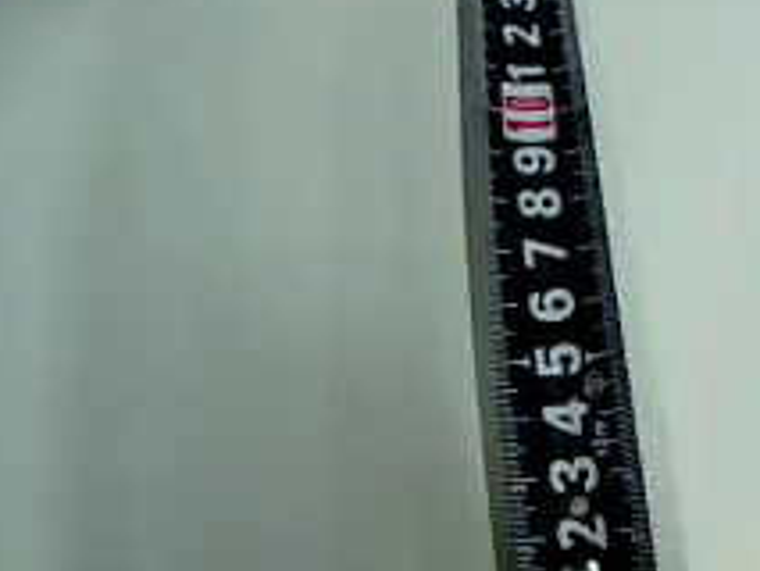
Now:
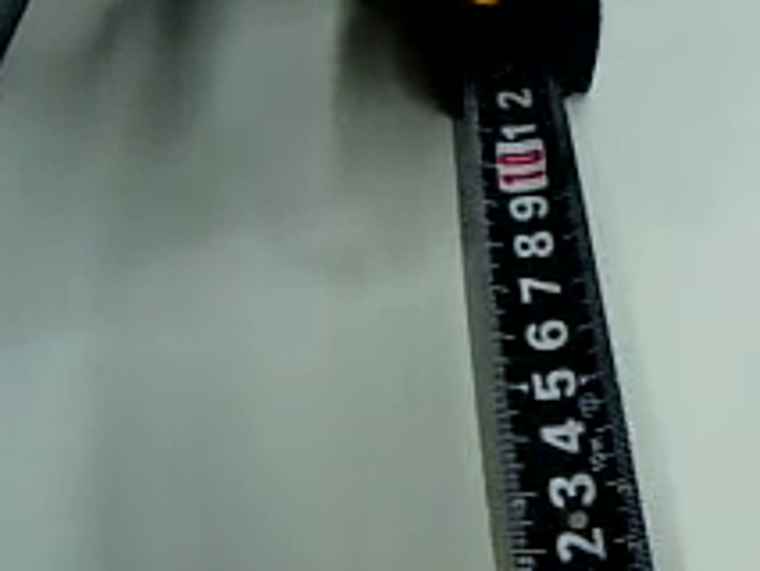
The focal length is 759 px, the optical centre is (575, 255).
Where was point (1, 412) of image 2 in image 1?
[34, 68]
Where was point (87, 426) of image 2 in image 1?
[113, 61]
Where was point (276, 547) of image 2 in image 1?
[271, 125]
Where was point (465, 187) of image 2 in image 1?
out of view
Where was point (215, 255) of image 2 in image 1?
out of view
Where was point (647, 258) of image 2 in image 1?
out of view
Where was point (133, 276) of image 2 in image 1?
out of view
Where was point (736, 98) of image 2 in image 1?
out of view
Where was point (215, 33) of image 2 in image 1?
out of view
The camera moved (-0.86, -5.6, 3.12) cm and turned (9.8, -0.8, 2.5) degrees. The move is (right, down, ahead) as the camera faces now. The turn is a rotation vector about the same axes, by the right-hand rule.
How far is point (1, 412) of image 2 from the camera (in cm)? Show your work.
Same point in image 1: (34, 68)
Lens distortion: too large to triangulate
Estimated depth ≈ 14.8 cm
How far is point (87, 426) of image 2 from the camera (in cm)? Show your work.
Same point in image 1: (113, 61)
Lens distortion: too large to triangulate
Estimated depth ≈ 14.6 cm
